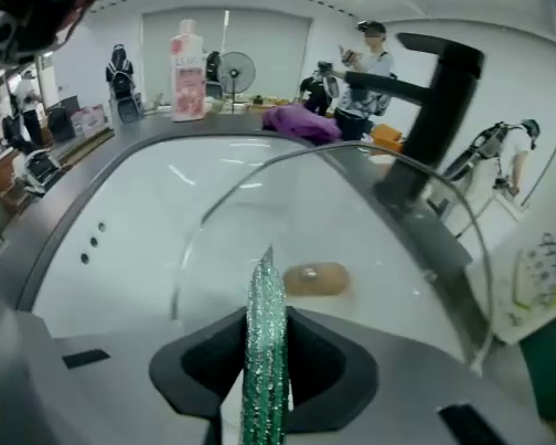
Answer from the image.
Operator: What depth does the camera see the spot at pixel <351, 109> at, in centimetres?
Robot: 133.4 centimeters
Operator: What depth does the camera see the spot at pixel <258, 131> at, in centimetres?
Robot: 30.7 centimeters
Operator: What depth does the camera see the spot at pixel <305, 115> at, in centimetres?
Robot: 28.3 centimeters
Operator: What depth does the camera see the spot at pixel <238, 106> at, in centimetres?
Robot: 331.4 centimeters
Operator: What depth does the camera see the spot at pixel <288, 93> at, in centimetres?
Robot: 352.2 centimeters
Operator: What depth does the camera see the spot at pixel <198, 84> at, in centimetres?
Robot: 27.8 centimeters
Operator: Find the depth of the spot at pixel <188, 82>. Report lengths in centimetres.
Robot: 26.1 centimeters
